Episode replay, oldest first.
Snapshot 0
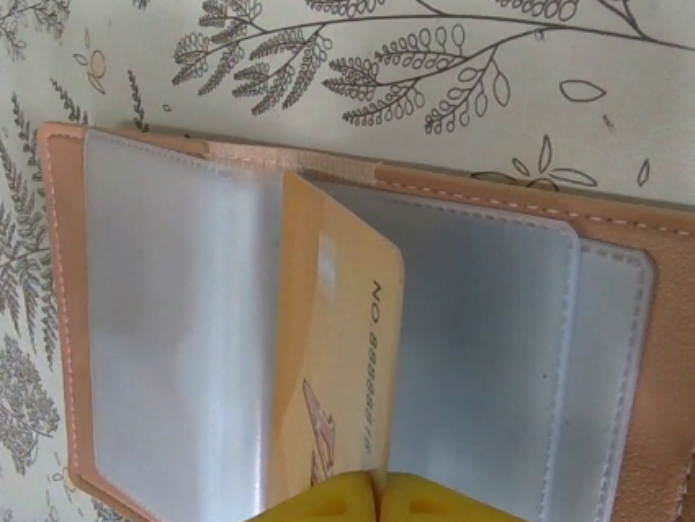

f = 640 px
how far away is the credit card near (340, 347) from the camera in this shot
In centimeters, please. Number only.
10
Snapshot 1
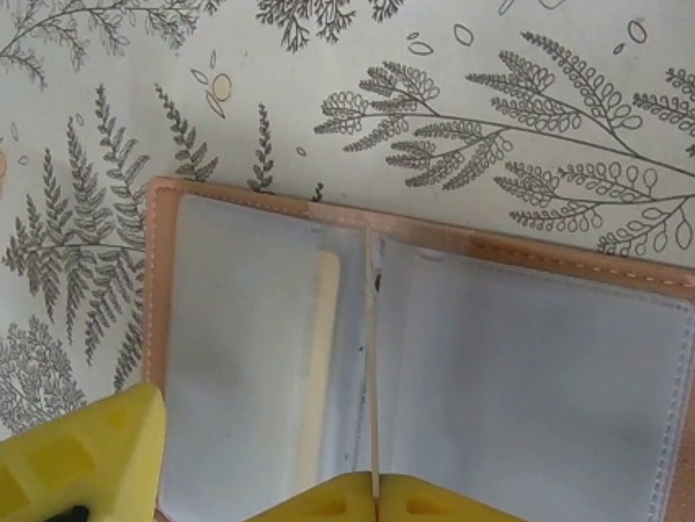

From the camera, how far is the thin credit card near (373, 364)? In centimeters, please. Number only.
14
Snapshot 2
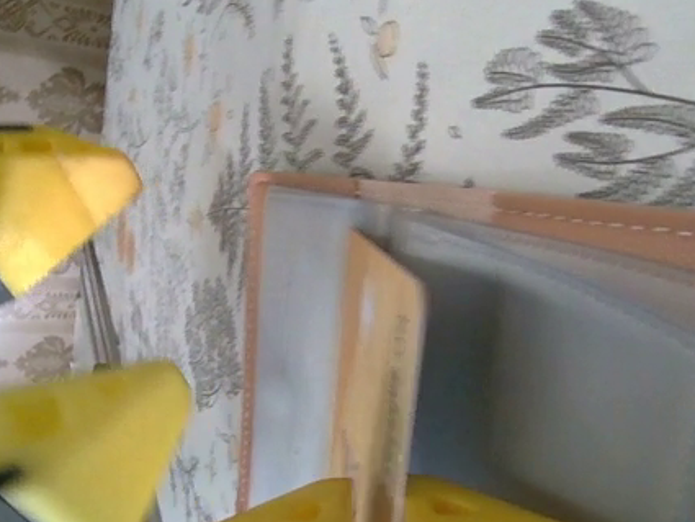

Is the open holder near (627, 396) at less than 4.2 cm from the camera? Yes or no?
no
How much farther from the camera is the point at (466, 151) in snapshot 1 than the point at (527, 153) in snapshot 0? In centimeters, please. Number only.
4
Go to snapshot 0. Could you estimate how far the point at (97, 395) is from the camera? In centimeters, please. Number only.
18
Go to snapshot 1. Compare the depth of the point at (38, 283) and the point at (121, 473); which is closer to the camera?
point at (121, 473)
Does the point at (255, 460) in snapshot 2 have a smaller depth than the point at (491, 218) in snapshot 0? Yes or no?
no
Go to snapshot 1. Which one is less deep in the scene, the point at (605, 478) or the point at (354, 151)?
point at (605, 478)
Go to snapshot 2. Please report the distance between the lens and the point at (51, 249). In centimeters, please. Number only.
21
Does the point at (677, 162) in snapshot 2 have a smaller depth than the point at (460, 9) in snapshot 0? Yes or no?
yes
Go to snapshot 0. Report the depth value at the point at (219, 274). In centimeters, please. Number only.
14
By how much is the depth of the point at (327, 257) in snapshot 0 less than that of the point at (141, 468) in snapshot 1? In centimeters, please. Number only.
2
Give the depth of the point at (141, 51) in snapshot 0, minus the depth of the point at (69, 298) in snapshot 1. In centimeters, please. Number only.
-7
